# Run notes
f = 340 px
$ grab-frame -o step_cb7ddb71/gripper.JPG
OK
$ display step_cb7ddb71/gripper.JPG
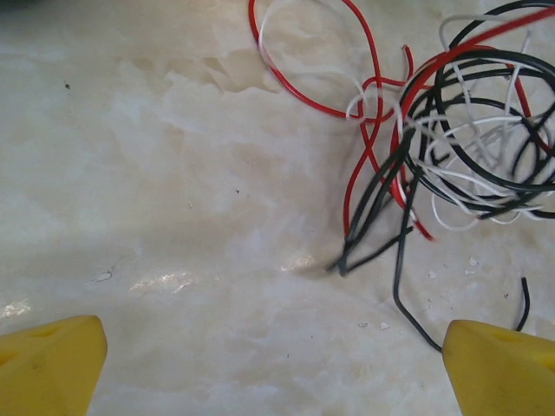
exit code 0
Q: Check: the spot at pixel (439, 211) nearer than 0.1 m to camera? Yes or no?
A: No.
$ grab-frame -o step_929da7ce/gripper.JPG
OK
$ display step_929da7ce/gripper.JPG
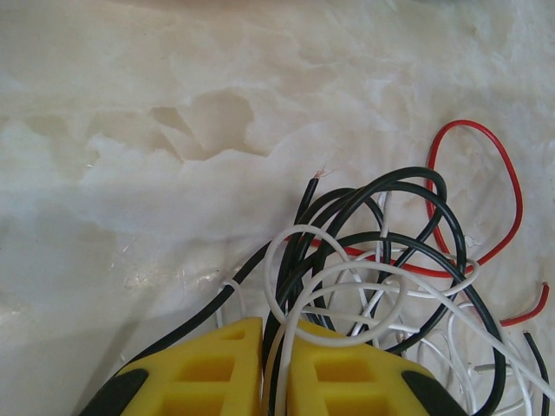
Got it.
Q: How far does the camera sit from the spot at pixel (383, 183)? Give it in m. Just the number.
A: 0.110
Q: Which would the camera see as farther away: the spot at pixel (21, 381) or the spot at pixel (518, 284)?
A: spot at pixel (518, 284)
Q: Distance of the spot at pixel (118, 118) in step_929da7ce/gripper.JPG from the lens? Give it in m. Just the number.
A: 0.112
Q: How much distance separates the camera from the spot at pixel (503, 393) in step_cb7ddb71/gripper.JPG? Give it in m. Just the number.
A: 0.072
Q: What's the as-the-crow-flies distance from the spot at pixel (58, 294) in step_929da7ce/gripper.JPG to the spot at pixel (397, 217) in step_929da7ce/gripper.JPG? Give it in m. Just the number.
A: 0.144
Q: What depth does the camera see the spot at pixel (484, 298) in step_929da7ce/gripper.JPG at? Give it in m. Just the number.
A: 0.193
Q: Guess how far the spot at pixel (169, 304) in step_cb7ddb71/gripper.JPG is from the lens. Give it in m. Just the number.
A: 0.148
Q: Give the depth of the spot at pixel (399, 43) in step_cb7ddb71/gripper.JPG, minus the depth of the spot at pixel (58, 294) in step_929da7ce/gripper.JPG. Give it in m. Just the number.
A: 0.168
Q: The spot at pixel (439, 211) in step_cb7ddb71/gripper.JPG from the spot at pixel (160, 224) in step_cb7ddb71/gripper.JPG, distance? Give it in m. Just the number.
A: 0.194
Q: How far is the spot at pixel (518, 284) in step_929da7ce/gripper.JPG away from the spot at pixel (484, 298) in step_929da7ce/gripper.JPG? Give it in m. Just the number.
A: 0.039
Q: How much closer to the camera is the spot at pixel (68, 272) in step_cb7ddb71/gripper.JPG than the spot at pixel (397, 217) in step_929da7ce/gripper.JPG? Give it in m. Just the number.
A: 0.036
